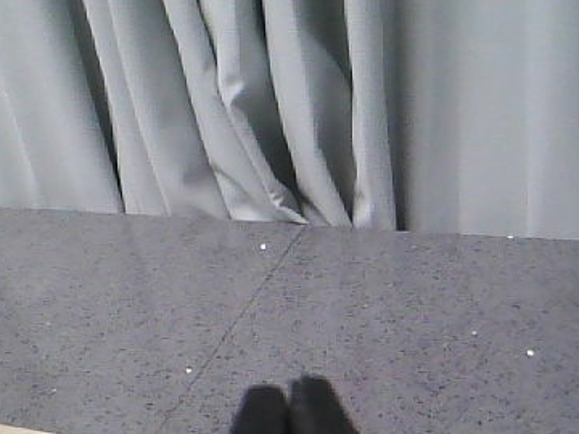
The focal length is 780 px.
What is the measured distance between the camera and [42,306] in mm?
659

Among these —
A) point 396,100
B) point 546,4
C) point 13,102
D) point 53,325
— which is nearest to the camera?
point 546,4

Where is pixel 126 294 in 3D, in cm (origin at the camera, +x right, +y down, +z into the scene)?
(-13.7, 6.5, 65.9)

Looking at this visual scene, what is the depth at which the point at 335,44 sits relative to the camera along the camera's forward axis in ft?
2.174

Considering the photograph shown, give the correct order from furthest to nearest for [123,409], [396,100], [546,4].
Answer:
1. [396,100]
2. [546,4]
3. [123,409]

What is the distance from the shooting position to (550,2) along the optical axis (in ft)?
1.912

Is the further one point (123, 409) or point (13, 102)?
point (13, 102)

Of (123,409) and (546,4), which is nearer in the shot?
(123,409)

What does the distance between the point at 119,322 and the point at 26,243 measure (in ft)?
0.668

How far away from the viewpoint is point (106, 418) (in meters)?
0.516

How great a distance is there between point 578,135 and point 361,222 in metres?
0.199

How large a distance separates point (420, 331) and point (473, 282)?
7.8 cm

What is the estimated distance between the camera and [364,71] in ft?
2.106

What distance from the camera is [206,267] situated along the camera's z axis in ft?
2.251

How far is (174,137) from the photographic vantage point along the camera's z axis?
74.4cm

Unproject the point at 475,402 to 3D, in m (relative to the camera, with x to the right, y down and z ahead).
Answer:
(0.115, 0.115, 0.488)

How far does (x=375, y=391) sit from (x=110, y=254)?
324 millimetres

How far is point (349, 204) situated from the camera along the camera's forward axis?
723mm

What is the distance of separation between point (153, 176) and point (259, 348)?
0.274 meters

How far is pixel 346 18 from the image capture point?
25.12 inches

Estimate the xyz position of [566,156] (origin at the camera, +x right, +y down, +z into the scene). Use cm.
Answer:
(22.1, -4.8, 63.0)

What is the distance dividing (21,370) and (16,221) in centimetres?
28.4

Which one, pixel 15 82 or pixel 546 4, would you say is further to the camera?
pixel 15 82
